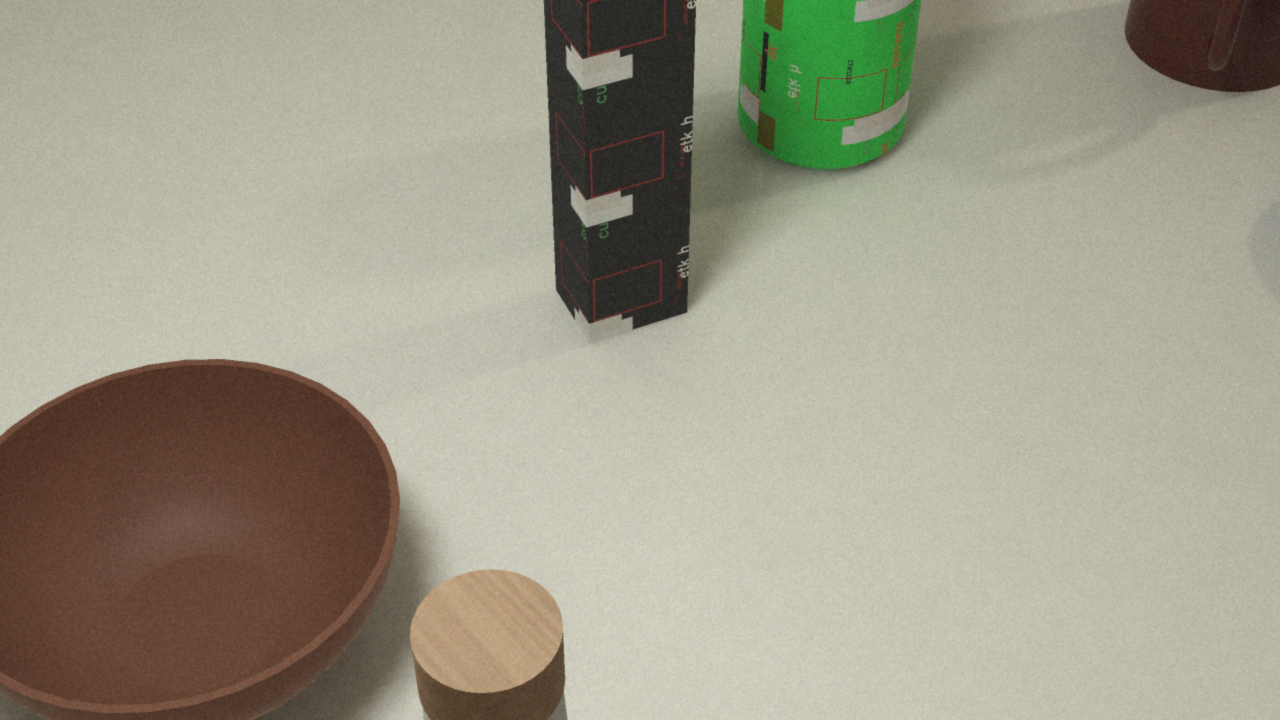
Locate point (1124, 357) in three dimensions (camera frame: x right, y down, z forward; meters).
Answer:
(0.202, -0.001, 0.729)

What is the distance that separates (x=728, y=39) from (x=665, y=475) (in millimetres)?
301

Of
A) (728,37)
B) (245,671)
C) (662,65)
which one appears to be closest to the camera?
(245,671)

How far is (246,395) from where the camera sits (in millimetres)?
646

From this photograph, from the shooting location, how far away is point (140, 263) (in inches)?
30.30

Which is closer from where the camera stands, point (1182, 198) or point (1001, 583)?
point (1001, 583)

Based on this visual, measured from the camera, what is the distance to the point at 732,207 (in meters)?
0.80

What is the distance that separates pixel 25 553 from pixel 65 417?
50mm

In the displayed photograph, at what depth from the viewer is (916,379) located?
71.9cm

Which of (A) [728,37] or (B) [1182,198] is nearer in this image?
(B) [1182,198]

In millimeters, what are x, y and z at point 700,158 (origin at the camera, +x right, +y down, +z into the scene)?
(29, -95, 824)

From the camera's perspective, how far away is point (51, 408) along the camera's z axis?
2.048ft

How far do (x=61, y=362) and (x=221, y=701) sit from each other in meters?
0.24

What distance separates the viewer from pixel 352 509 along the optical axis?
0.63 metres

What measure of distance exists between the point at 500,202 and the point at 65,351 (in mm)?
202

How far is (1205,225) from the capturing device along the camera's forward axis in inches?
31.09

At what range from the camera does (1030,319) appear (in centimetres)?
74.5

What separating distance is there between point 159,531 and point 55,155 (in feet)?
0.84

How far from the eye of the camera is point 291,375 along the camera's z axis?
2.085 ft

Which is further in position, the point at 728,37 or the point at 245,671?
the point at 728,37

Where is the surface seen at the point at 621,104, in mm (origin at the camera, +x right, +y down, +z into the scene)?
(-7, -96, 655)

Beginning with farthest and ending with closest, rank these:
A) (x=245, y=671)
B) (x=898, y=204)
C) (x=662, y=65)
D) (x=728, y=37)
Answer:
1. (x=728, y=37)
2. (x=898, y=204)
3. (x=662, y=65)
4. (x=245, y=671)

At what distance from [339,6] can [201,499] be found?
35.2 cm
